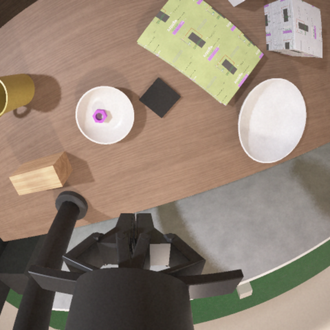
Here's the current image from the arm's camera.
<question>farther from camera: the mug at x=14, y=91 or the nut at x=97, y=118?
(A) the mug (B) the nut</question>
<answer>B</answer>
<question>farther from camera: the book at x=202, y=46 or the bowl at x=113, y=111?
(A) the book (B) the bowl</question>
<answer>B</answer>
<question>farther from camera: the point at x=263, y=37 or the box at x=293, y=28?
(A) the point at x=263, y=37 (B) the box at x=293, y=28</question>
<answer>A</answer>
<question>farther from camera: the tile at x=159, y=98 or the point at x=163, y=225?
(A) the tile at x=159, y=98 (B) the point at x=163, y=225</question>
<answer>B</answer>
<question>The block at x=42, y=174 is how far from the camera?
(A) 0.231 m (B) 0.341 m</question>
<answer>B</answer>
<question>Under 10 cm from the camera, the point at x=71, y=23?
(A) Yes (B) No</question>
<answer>B</answer>
